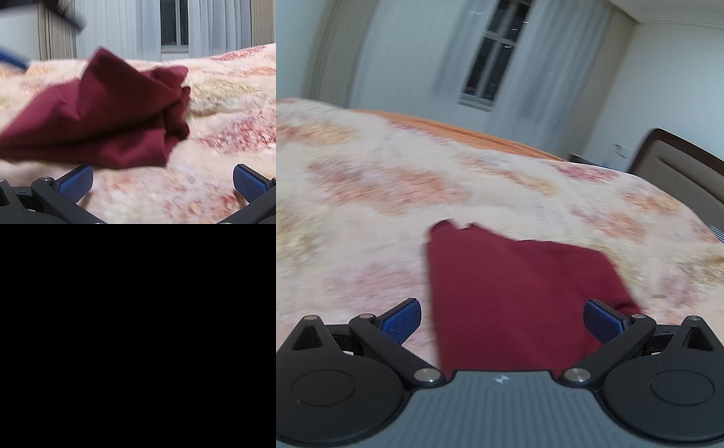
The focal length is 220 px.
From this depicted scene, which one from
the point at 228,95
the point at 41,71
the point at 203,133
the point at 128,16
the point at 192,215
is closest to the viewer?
the point at 192,215

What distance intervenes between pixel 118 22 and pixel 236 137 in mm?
2724

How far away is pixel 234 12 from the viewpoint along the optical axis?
8.064 ft

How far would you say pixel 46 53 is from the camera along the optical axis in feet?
9.082

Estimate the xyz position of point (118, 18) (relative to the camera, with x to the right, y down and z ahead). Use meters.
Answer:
(-0.273, -1.212, 2.634)

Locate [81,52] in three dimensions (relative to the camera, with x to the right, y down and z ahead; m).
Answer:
(-0.780, -0.800, 2.805)

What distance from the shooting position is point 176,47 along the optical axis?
306.2cm

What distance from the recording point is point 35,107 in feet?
0.621

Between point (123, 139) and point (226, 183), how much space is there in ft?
0.281

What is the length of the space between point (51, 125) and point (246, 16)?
9.901 feet

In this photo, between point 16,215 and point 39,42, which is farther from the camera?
point 39,42

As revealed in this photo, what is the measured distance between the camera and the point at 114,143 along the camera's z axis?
0.555ft

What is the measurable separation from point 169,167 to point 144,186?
28mm

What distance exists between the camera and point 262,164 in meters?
0.170

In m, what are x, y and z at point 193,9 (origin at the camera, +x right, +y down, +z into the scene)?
(0.687, -1.325, 2.517)

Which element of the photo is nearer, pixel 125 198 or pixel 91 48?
pixel 125 198

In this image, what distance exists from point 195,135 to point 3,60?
0.797 feet

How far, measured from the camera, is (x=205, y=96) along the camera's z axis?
1.231ft

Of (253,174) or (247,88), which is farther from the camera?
(247,88)

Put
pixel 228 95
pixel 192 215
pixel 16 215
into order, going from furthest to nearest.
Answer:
pixel 228 95
pixel 192 215
pixel 16 215

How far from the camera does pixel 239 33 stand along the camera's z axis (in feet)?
8.330

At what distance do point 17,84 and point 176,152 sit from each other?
23.02 inches

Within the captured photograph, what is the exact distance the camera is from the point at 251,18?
243.1 centimetres
